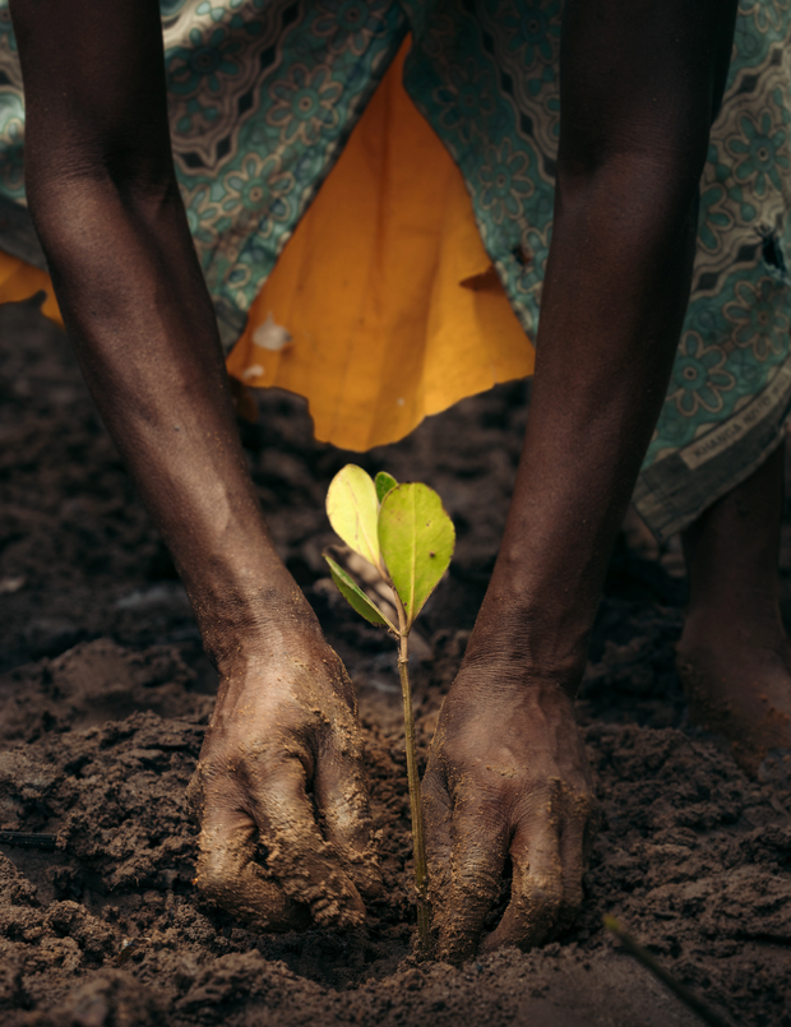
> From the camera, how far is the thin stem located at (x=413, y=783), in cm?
71.8 cm
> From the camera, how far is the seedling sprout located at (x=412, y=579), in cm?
71.4 cm
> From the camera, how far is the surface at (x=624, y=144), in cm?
79.9 cm
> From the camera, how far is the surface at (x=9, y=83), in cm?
104.7 cm
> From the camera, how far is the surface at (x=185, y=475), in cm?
82.4 cm
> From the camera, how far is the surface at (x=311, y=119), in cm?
106.0 cm
